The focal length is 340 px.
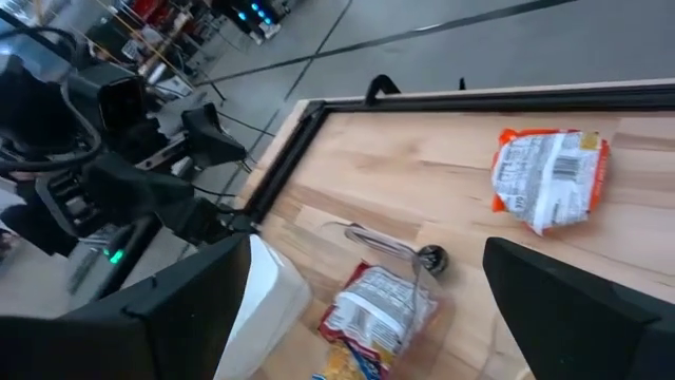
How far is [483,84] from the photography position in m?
1.783

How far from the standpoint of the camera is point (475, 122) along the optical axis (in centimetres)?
51.0

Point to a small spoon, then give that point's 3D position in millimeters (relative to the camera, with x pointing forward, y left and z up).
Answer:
(392, 246), at (486, -77, -77)

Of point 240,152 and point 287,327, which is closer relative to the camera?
point 240,152

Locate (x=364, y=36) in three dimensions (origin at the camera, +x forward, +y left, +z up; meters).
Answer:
(3.013, -0.231, 1.371)

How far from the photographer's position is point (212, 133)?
333 mm

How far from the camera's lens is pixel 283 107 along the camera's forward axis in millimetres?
3336

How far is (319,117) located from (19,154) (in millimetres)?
565

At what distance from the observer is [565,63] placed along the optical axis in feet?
5.013

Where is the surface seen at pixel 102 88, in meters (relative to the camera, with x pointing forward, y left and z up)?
(0.284, 0.197, 0.087)

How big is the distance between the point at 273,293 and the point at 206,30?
18.844 ft

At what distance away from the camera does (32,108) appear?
0.292 m

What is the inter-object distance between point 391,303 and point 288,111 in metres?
2.985

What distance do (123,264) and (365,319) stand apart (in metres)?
0.945

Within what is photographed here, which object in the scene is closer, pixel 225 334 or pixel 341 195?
pixel 225 334

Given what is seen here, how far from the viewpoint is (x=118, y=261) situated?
1.033 m

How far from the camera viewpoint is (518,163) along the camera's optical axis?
0.389 meters

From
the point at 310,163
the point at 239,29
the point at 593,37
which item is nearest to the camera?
the point at 310,163
